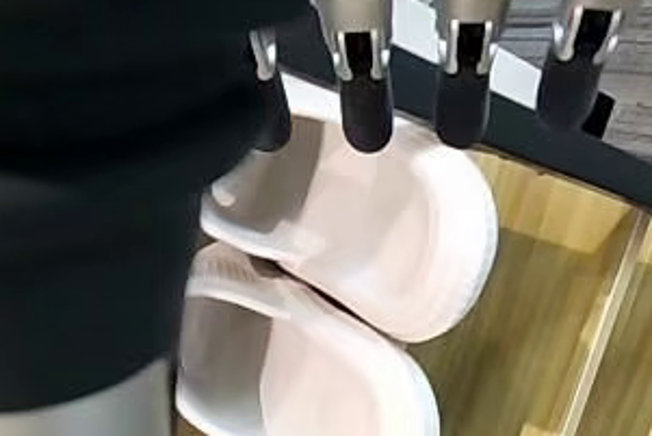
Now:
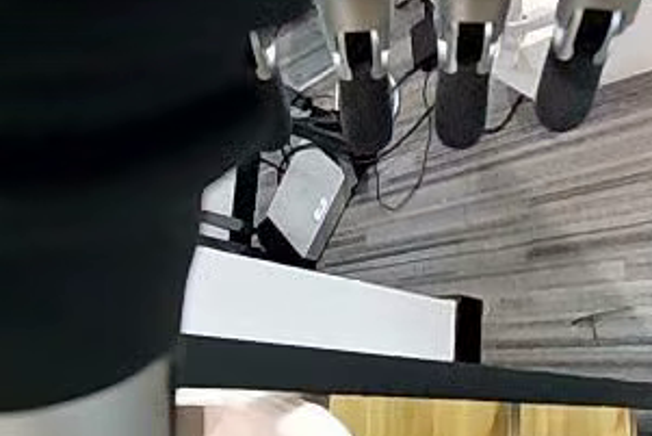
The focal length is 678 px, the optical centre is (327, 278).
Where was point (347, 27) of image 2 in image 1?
on the gripper
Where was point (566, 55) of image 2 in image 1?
on the gripper
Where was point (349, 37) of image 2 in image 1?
on the gripper
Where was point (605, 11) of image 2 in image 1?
on the gripper
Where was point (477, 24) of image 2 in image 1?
on the gripper
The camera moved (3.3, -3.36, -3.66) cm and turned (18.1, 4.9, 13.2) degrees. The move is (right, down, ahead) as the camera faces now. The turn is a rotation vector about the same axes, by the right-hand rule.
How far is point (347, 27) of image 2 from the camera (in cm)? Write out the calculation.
In image 1: it moves with the camera, so can't triangulate
Estimated depth ≈ 15.1 cm
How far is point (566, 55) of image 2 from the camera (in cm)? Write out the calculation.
In image 1: it moves with the camera, so can't triangulate
Estimated depth ≈ 16.0 cm
